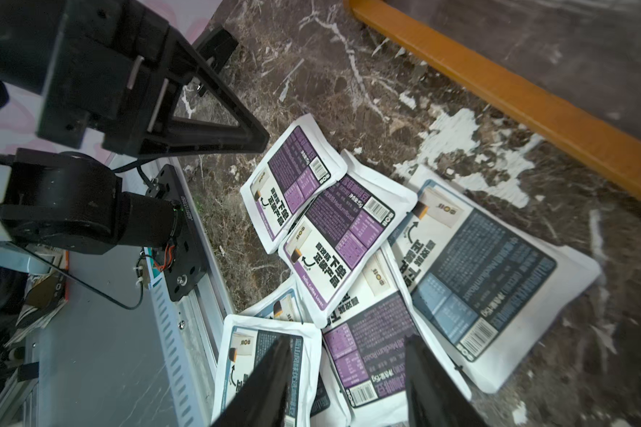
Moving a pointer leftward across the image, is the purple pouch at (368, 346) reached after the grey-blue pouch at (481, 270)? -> yes
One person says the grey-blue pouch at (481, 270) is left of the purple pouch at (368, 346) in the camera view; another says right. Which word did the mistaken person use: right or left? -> left
